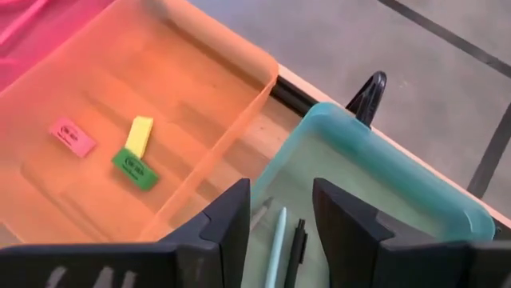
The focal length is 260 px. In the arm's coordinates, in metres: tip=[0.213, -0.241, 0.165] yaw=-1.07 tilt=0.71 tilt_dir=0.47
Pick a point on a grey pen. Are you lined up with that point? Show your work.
Grey pen: at (259, 213)
Going straight down, the gripper lands at: (265, 219)
Gap right in the image ~ -0.006 m
Gap up in the image ~ 0.007 m
Image right, in the arm's axes = (cos(yaw), sin(yaw)) = (cos(-1.07), sin(-1.07)) = (0.480, -0.877)
Image up, in the arm's axes = (-sin(yaw), cos(yaw)) = (0.877, 0.480)
Move = gap right * image right + gap up * image up = -0.006 * (0.480, -0.877) + 0.007 * (0.877, 0.480) = (0.003, 0.009) m
New position = tip + move = (0.213, -0.241) + (0.003, 0.009) = (0.216, -0.232) m
Length of the move = sqrt(0.003**2 + 0.009**2) = 0.009 m
Lined up (within 0.02 m)? 0.009 < 0.02, so yes
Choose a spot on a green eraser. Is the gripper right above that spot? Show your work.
Green eraser: at (126, 161)
Going straight down, the gripper lands at: (265, 219)
Gap right in the image ~ -0.147 m
Gap up in the image ~ 0.055 m
Image right, in the arm's axes = (cos(yaw), sin(yaw)) = (cos(-1.07), sin(-1.07)) = (0.480, -0.877)
Image up, in the arm's axes = (-sin(yaw), cos(yaw)) = (0.877, 0.480)
Move = gap right * image right + gap up * image up = -0.147 * (0.480, -0.877) + 0.055 * (0.877, 0.480) = (-0.022, 0.155) m
New position = tip + move = (0.213, -0.241) + (-0.022, 0.155) = (0.191, -0.086) m
Length of the move = sqrt((-0.022)**2 + 0.155**2) = 0.157 m
Lined up (within 0.02 m)? 0.157 >= 0.02, so no
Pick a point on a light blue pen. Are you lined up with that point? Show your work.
Light blue pen: at (281, 225)
Going straight down, the gripper lands at: (265, 219)
Gap right in the image ~ 0.016 m
Gap up in the image ~ -0.006 m
Image right, in the arm's axes = (cos(yaw), sin(yaw)) = (cos(-1.07), sin(-1.07)) = (0.480, -0.877)
Image up, in the arm's axes = (-sin(yaw), cos(yaw)) = (0.877, 0.480)
Move = gap right * image right + gap up * image up = 0.016 * (0.480, -0.877) + (-0.006) * (0.877, 0.480) = (0.002, -0.017) m
New position = tip + move = (0.213, -0.241) + (0.002, -0.017) = (0.215, -0.258) m
Length of the move = sqrt(0.002**2 + (-0.017)**2) = 0.017 m
Lined up (within 0.02 m)? 0.017 < 0.02, so yes
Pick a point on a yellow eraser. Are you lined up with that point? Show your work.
Yellow eraser: at (136, 145)
Going straight down, the gripper lands at: (265, 219)
Gap right in the image ~ -0.142 m
Gap up in the image ~ 0.076 m
Image right, in the arm's axes = (cos(yaw), sin(yaw)) = (cos(-1.07), sin(-1.07)) = (0.480, -0.877)
Image up, in the arm's axes = (-sin(yaw), cos(yaw)) = (0.877, 0.480)
Move = gap right * image right + gap up * image up = -0.142 * (0.480, -0.877) + 0.076 * (0.877, 0.480) = (-0.002, 0.161) m
New position = tip + move = (0.213, -0.241) + (-0.002, 0.161) = (0.211, -0.080) m
Length of the move = sqrt((-0.002)**2 + 0.161**2) = 0.161 m
Lined up (within 0.02 m)? 0.161 >= 0.02, so no
